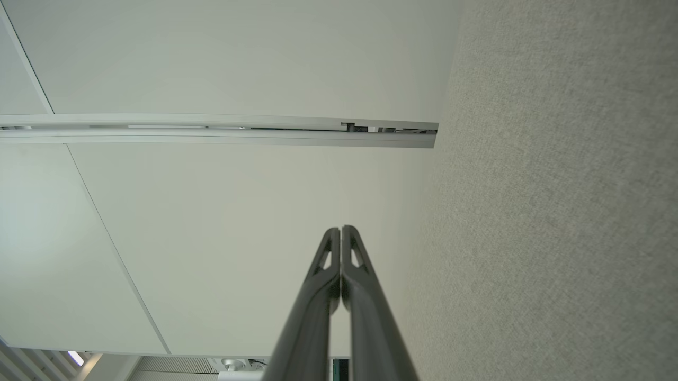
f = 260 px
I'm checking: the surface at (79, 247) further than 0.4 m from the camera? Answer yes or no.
yes

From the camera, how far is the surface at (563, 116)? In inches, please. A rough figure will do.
6 in

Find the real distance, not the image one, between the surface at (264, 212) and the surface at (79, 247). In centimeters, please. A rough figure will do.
58 cm

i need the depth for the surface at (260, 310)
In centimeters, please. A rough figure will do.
91 cm

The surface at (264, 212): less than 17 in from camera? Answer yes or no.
no

